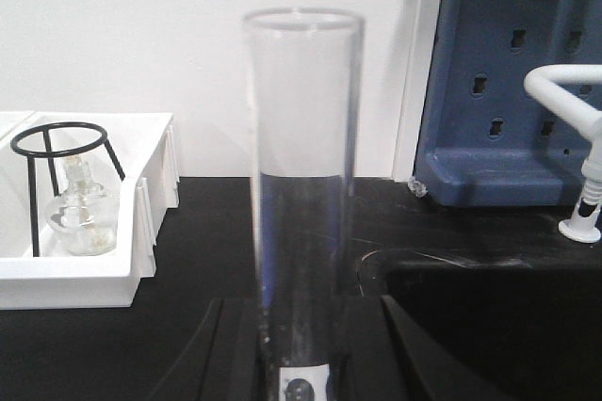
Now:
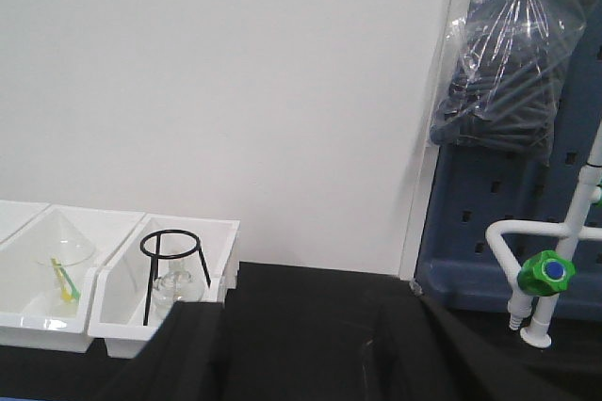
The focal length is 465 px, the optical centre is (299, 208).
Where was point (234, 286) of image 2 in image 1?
[174, 204]
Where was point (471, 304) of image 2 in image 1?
[492, 198]
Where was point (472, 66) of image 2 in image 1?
out of view
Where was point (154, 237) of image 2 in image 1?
[39, 134]
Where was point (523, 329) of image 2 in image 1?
[562, 223]
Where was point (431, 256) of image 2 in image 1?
[435, 145]
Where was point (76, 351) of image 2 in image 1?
out of view
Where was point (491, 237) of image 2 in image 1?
[536, 86]
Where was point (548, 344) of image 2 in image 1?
[598, 237]
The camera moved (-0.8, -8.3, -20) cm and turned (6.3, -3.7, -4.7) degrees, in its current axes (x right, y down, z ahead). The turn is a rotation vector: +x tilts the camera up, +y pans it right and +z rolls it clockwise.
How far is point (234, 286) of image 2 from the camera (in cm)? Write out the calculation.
Same point in image 1: (174, 204)
Lens distortion: small
Corrected for the turn = (174, 204) rotated by (-6.3, 3.7, 4.7) degrees = (204, 246)
Disparity in y = 246 − 286 = -40 px
Pixels from centre = 246 − 208 = 38 px
Depth = (focal length × move down − pixels from centre × move ahead) ÷ disparity = (465 × (-8.3) − 38 × (-20)) ÷ (-40) = (-3859.5 − (-760)) ÷ (-40) = -3099.5 ÷ (-40) = 77.5 cm
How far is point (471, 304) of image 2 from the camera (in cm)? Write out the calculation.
Same point in image 1: (492, 198)
Lens distortion: small
Corrected for the turn = (492, 198) rotated by (-6.3, 3.7, 4.7) degrees = (527, 267)
Disparity in x = 527 − 471 = 56 px
Pixels from centre = 527 − 299 = 228 px
Depth = (focal length × move right − pixels from centre × move ahead) ÷ disparity = (465 × (-0.8) − 228 × (-20)) ÷ 56 = (-372 − (-4560)) ÷ 56 = 4188 ÷ 56 = 74.8 cm
